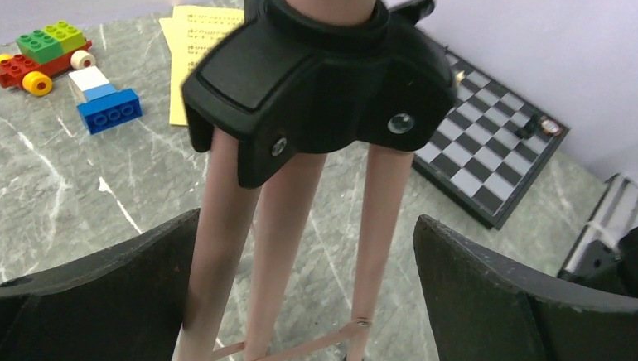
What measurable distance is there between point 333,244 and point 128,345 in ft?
1.050

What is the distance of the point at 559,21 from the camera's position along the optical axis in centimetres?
55.2

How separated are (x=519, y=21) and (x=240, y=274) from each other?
1.967 ft

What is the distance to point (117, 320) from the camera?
88 millimetres

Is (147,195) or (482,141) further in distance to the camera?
(482,141)

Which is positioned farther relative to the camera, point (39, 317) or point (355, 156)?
point (355, 156)

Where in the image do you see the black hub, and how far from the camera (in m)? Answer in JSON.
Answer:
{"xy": [321, 68], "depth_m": 0.066}

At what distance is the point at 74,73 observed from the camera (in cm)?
43.6

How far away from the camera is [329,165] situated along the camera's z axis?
0.475 m

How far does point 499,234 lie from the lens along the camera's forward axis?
46.5cm

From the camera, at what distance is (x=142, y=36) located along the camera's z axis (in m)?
0.551

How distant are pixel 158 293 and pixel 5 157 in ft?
1.324

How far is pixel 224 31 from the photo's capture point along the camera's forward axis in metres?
0.600

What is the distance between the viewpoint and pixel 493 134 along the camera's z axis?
0.555m

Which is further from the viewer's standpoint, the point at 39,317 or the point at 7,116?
the point at 7,116

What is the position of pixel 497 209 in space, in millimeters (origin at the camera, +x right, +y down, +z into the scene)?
(232, 38, 461)

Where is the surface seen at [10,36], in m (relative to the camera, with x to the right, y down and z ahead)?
(-0.419, -0.195, 0.484)

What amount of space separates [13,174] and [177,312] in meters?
0.373
